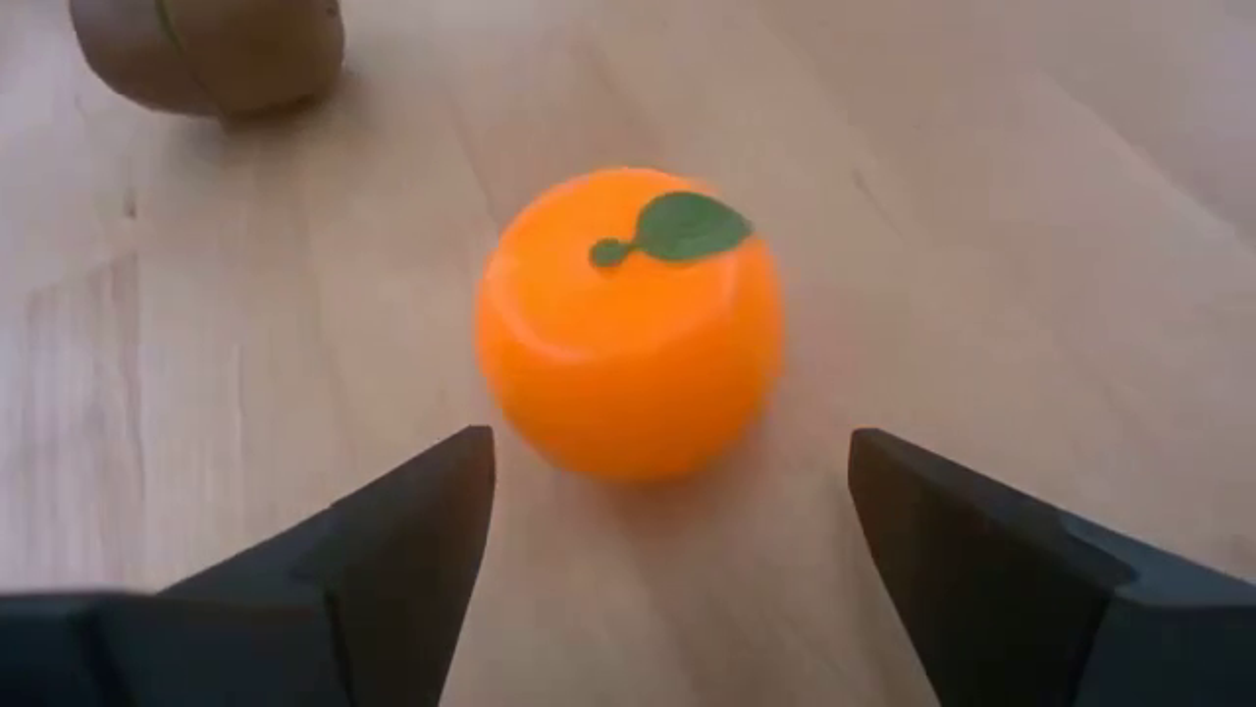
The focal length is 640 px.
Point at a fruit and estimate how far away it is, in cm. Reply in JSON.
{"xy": [203, 57], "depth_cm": 16.6}
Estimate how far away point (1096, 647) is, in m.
0.061
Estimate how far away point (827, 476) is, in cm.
12.2
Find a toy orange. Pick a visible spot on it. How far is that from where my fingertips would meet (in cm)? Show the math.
Where the fingertips would meet: pixel (687, 454), depth ≈ 10.9 cm
Toy orange: pixel (630, 313), depth ≈ 9.1 cm
Forward = object depth - fingertip depth = 9.1 - 10.9 = -1.8 cm
Right of the fingertips ≈ -1.0 cm
Down from the fingertips ≈ -2.3 cm
Total distance = √(forward² + right² + down²) = √((-1.8)² + (-1.0)² + (-2.3)²) = 3.1 cm
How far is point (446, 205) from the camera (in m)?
0.170
